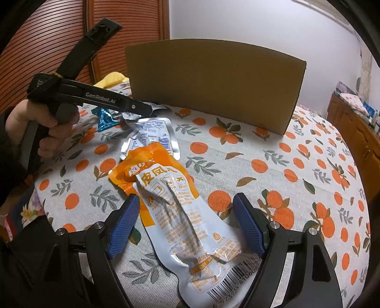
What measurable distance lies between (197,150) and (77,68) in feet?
0.56

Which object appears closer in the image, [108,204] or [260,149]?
[108,204]

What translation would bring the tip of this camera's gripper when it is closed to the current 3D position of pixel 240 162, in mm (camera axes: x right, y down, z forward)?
(60, -31, 27)

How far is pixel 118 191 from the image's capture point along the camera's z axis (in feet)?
0.42

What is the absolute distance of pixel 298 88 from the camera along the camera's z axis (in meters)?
0.13

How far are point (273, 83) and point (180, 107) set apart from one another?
164 millimetres

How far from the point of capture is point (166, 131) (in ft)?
0.61

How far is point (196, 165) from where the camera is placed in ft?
0.50

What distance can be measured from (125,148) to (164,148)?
4.7cm

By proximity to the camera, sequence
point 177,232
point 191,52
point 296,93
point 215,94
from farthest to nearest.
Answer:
point 215,94 > point 191,52 > point 296,93 > point 177,232

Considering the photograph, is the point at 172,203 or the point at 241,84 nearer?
the point at 172,203

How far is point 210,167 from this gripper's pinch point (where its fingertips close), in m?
0.04

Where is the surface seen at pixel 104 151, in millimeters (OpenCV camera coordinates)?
(-107, -8, 171)

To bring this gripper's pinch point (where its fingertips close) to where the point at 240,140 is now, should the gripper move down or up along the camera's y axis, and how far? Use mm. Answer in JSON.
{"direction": "up", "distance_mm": 59}

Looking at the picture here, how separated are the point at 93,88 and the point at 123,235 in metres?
0.14

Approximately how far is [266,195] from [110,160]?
0.18 metres

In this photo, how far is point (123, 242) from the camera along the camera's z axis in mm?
75

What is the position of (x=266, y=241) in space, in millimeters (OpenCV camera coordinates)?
(45, 46, 62)

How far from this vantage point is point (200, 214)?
0.326 ft

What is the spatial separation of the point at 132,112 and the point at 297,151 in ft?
0.79

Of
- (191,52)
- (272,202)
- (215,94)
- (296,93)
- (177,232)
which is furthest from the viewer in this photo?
(215,94)

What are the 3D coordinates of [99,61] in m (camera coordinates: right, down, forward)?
(-0.519, -0.570, 0.619)

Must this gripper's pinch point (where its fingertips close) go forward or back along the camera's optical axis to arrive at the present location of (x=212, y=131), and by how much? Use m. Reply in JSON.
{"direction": "forward", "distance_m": 0.068}

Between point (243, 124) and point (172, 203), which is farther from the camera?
point (243, 124)

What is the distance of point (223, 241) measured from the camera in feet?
0.29

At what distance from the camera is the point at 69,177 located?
138mm

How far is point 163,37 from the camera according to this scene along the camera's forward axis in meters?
0.96
